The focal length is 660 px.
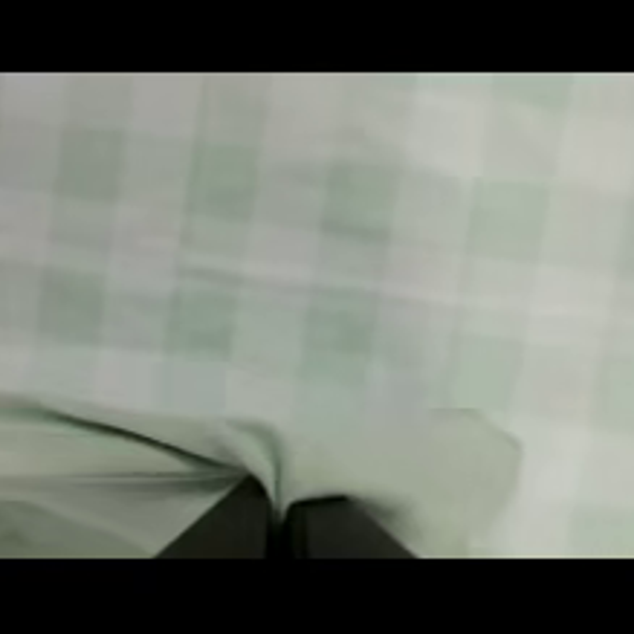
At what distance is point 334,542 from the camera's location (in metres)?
0.137

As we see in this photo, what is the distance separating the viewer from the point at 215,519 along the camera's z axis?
0.147m

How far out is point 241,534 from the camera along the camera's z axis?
139 millimetres

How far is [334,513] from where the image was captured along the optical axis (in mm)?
152
